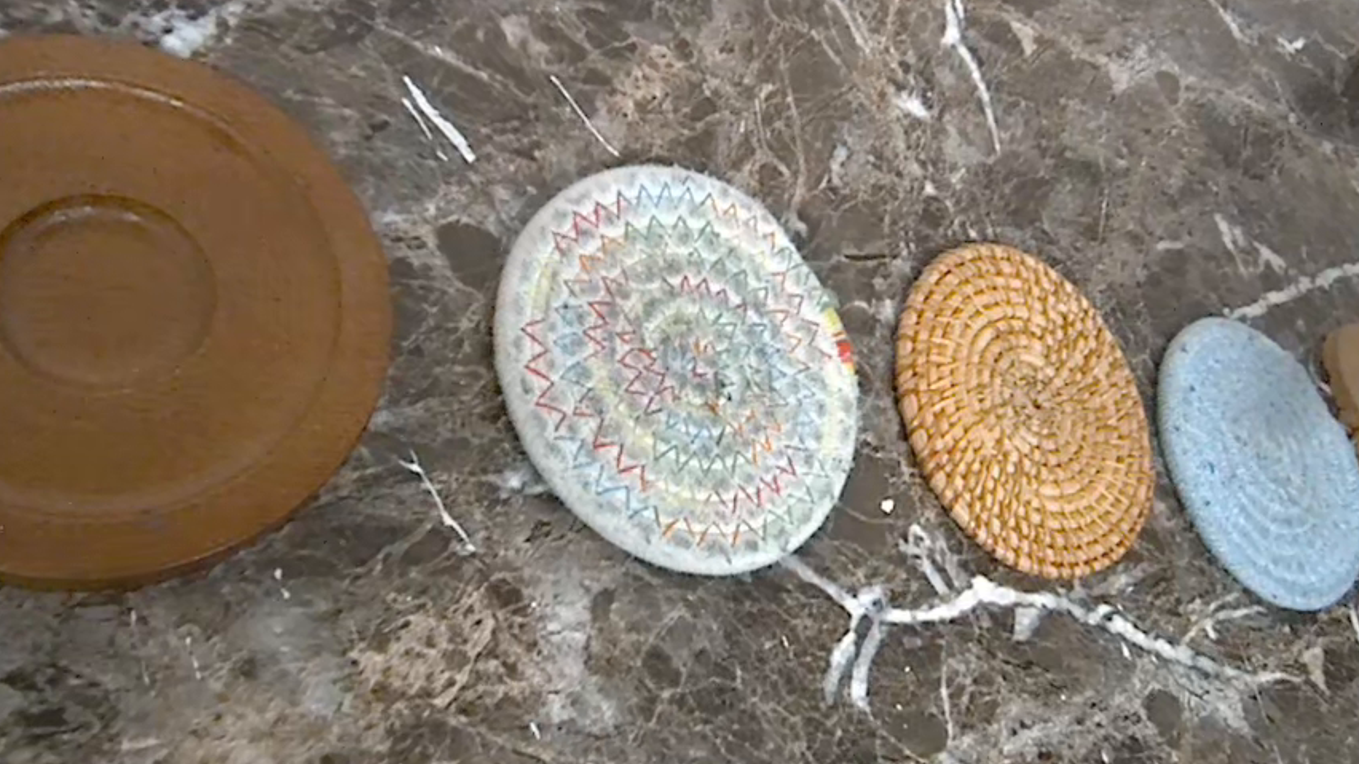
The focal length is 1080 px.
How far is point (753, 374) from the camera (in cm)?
29.2
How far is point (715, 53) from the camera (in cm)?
33.6
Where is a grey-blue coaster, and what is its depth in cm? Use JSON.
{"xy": [1265, 468], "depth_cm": 39.7}
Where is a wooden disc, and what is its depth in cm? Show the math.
Location: (63, 275)
Edge pixels: (26, 583), (103, 42)
Size in the image = √((103 - 26)² + (583 - 42)²) = 546 px
Actual size ≈ 10.7 cm
Distance = focal length × actual size / size in the image = 1080 × 10.7 / 546 = 21.2 cm
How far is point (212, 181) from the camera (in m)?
0.233
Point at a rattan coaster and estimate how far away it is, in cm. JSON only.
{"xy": [1020, 401], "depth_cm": 34.5}
